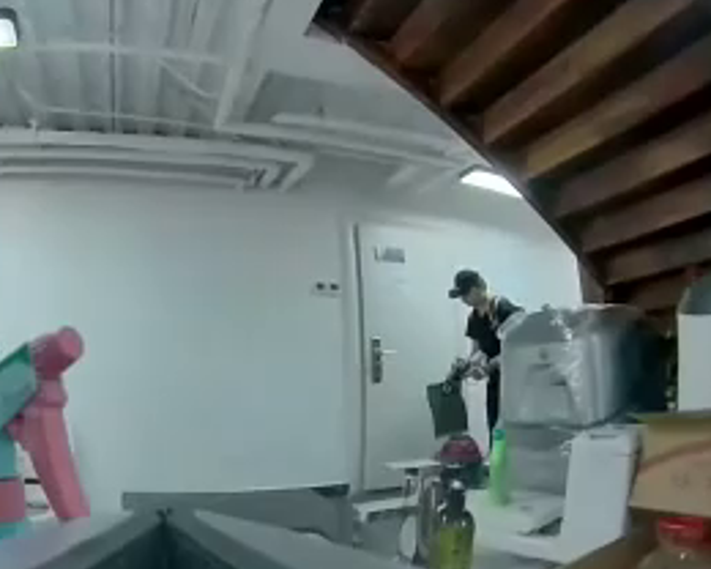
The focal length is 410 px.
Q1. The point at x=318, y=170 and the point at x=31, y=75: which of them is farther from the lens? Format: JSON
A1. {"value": "point at x=318, y=170"}

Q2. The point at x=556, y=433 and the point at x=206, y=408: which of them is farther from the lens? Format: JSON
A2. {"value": "point at x=206, y=408"}

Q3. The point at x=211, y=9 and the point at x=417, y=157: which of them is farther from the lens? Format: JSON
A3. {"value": "point at x=417, y=157"}

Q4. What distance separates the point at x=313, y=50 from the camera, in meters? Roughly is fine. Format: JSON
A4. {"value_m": 1.9}

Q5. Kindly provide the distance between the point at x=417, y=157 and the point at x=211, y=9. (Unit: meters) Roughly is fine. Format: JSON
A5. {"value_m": 1.7}

